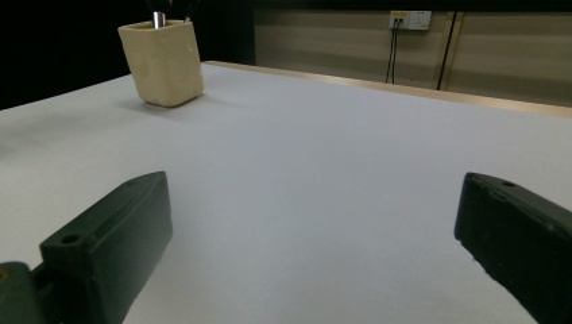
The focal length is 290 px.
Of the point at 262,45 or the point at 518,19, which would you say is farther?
the point at 262,45

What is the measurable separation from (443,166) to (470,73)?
1.324 m

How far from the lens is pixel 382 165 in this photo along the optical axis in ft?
0.902

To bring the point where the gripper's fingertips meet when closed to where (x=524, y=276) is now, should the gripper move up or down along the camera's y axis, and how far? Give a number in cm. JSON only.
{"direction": "down", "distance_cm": 2.1}

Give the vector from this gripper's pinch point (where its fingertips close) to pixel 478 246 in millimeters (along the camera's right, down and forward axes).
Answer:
(47, 18, -28)

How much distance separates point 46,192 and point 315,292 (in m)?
0.262

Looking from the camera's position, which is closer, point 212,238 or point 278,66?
point 212,238

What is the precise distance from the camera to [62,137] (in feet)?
1.211

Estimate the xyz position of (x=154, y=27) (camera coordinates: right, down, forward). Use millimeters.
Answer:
(-194, -199, 432)

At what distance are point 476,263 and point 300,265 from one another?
10.9 centimetres

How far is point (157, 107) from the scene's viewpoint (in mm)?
439

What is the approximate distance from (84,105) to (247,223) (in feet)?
1.314

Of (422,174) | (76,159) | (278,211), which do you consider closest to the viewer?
(278,211)

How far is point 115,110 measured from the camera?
438 mm

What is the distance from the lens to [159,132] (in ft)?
1.183

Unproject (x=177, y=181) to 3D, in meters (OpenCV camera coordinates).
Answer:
(-0.101, 0.019, 0.272)

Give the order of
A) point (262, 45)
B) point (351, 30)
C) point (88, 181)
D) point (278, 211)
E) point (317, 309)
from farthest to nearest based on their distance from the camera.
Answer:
1. point (262, 45)
2. point (351, 30)
3. point (88, 181)
4. point (278, 211)
5. point (317, 309)

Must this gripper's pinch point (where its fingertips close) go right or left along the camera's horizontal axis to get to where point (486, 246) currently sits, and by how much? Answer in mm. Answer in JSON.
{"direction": "right", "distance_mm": 47}

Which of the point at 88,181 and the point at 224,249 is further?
the point at 88,181

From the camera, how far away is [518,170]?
0.831 feet

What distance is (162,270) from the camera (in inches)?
7.48

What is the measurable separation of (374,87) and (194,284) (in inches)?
17.65

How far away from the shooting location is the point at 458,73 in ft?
4.409

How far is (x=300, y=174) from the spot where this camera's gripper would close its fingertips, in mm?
159

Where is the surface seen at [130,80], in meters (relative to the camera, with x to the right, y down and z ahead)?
(-0.304, -0.159, 0.571)

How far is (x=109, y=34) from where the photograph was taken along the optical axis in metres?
0.910
